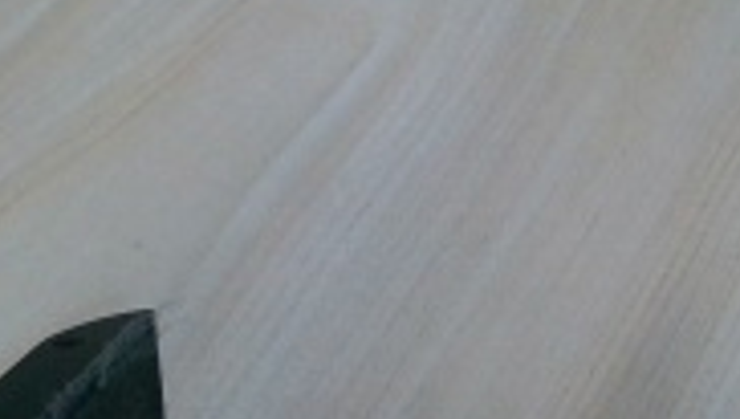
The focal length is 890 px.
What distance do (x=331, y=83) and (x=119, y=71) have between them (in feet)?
0.136

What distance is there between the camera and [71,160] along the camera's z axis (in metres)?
0.169

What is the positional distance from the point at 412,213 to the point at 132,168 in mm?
53

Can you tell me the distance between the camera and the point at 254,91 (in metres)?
0.176

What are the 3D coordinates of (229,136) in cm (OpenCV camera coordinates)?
(-2.6, -1.3, 17.0)

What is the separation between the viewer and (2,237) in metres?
0.161

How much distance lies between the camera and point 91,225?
0.162 meters

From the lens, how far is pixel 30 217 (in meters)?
0.163

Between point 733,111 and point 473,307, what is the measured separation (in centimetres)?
6.6

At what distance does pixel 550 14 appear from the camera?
7.19 inches

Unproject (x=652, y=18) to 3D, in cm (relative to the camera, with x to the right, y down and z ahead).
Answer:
(5.8, -3.9, 18.1)

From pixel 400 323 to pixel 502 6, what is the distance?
7.3 centimetres

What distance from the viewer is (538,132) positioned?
0.552 ft

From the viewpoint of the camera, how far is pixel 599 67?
0.575 feet

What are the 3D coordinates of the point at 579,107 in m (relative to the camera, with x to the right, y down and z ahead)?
(0.040, -0.019, 0.170)

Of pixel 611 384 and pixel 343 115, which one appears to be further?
pixel 343 115

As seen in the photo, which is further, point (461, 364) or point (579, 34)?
point (579, 34)

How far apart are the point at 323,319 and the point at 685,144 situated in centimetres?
7.6

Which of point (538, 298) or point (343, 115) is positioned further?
point (343, 115)

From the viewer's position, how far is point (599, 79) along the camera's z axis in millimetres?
174

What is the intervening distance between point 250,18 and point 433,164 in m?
0.051
